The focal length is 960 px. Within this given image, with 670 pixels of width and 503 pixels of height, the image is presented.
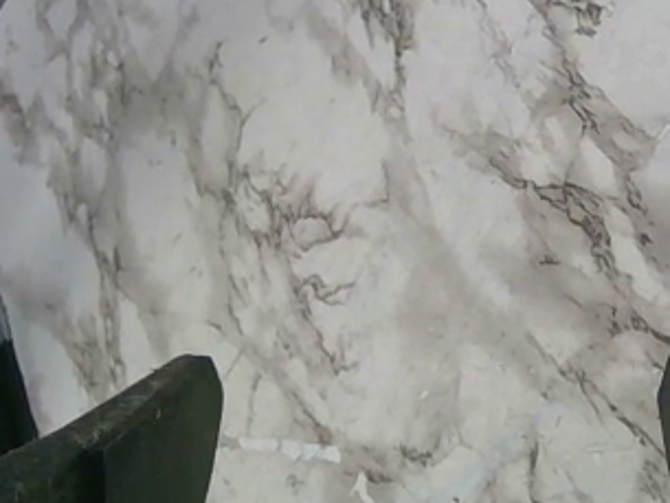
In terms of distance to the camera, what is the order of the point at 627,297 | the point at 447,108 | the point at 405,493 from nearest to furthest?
the point at 627,297
the point at 405,493
the point at 447,108

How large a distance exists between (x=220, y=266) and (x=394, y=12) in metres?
0.139

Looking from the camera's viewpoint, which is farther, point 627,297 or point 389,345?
point 389,345

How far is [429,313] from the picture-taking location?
344 mm

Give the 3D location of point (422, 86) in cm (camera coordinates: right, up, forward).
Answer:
(3.5, 6.4, 37.1)

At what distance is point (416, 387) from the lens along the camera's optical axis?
0.342 meters

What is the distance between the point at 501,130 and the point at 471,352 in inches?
3.15

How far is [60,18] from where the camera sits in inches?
24.63

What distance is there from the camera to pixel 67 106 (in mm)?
592

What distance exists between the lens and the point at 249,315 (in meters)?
0.421

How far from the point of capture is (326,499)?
0.364 meters

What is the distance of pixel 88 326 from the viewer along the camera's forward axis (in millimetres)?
519

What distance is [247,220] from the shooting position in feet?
1.435

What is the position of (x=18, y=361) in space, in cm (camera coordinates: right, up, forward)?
(-17.4, -6.2, 56.8)

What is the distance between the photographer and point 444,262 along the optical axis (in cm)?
34.4

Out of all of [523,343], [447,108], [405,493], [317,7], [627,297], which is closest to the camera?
[627,297]

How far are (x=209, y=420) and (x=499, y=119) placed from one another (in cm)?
21.7

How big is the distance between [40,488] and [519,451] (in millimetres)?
229

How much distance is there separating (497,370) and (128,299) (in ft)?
0.780

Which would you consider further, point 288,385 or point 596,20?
point 288,385

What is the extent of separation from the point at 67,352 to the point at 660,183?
1.155 ft

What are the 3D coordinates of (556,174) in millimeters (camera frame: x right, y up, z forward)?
(75, 26, 315)

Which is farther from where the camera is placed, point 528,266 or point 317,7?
point 317,7
